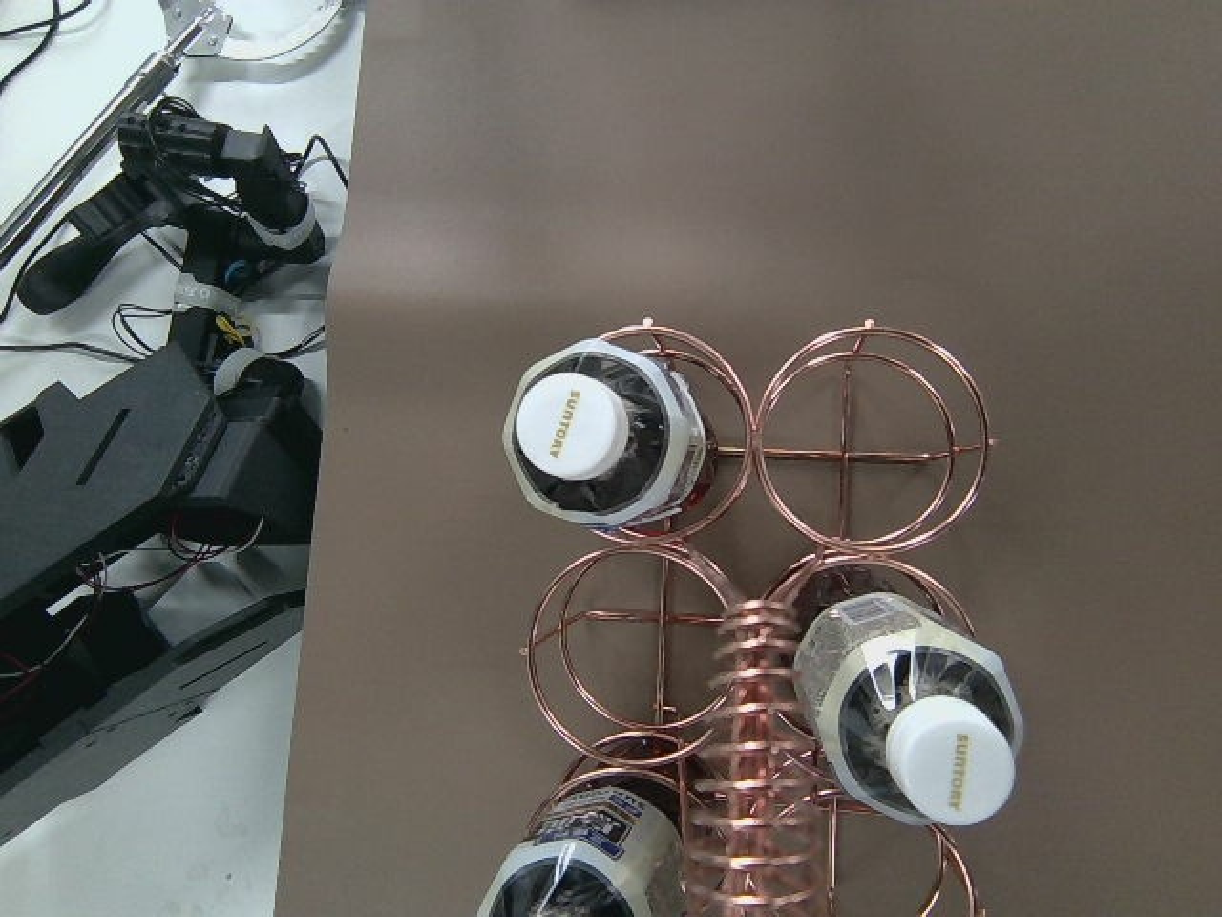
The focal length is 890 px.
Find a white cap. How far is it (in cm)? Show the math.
Pixel: (948, 755)
Edge pixels: (905, 795), (993, 725)
Size in the image = √((993 - 905)² + (795 - 725)²) = 112 px
True size ≈ 2.9 cm
Distance = focal length × true size / size in the image = 890 × 2.9 / 112 = 23.0 cm
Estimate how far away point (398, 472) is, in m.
0.483
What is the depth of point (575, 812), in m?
0.320
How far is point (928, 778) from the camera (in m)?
0.229
